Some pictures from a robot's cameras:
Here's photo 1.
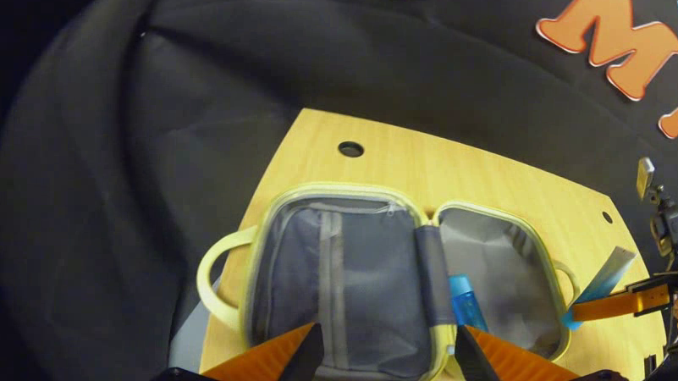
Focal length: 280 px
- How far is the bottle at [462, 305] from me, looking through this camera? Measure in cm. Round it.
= 32
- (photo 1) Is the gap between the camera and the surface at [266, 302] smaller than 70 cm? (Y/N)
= Y
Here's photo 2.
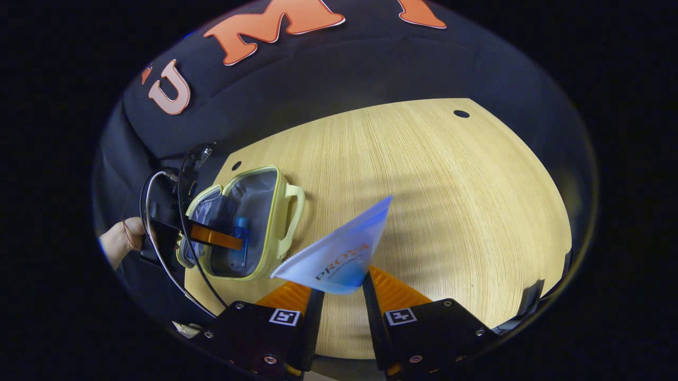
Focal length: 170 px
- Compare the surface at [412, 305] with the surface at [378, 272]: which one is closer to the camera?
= surface at [412, 305]
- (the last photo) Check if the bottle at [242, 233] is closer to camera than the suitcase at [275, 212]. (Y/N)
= N
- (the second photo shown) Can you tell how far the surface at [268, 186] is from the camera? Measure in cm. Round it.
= 42
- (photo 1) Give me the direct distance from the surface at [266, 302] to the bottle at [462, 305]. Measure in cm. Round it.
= 26
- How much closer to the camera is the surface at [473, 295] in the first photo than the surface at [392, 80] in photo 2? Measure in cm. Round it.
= 7
